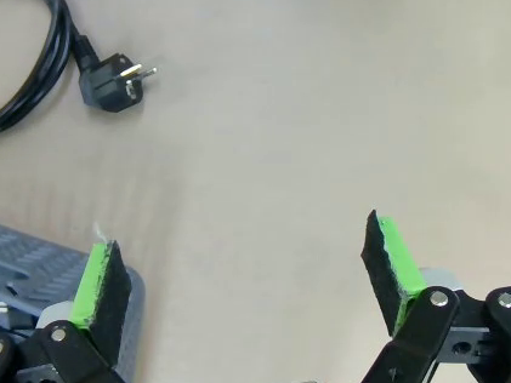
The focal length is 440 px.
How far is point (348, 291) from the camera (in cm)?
31.8
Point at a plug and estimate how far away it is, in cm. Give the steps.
Pixel: (111, 83)
Edges: (101, 108), (123, 56)
Apparent size = sqrt((123 - 101)^2 + (108 - 56)^2) = 56 px
Physical size ≈ 3.9 cm
Distance = focal length * physical size / apparent size = 440 * 3.9 / 56 = 30.6 cm
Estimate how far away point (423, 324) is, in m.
0.088
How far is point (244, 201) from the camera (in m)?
0.315
